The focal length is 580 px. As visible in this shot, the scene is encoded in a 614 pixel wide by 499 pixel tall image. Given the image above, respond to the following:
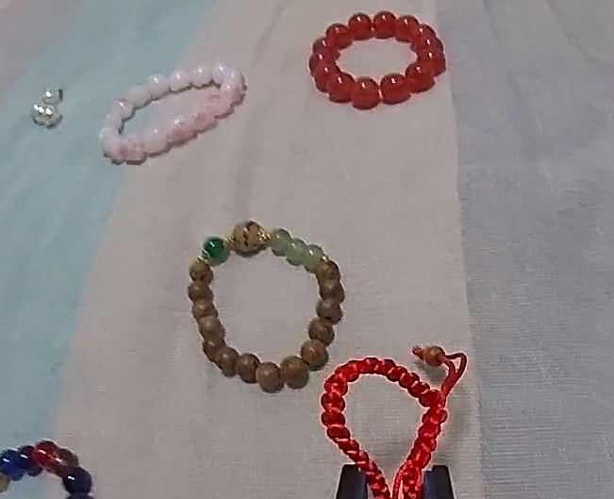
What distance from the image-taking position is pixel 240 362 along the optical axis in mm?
182

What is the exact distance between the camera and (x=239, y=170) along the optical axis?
0.248m

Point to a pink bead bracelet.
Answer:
(174, 111)

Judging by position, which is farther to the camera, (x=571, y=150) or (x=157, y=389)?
(x=571, y=150)

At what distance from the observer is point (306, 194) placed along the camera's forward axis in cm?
23.0

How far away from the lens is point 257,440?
17.1cm

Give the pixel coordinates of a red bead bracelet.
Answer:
(376, 61)

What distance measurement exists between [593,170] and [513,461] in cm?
12.4

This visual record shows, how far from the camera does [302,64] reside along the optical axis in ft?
0.964

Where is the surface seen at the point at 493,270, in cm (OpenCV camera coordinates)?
(6.3, 0.6, 19.0)

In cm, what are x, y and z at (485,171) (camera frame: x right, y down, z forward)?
(6.9, -3.2, 22.0)

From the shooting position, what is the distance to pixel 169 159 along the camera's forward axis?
0.858 feet

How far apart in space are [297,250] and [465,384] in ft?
0.251

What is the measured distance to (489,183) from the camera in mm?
215

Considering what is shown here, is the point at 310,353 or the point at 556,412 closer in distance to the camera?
the point at 556,412

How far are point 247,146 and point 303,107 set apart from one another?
34 millimetres

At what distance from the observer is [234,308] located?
20.3 centimetres

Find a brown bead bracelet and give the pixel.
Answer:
[265,311]

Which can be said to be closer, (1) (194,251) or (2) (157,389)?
(2) (157,389)

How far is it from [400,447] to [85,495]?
10.3cm
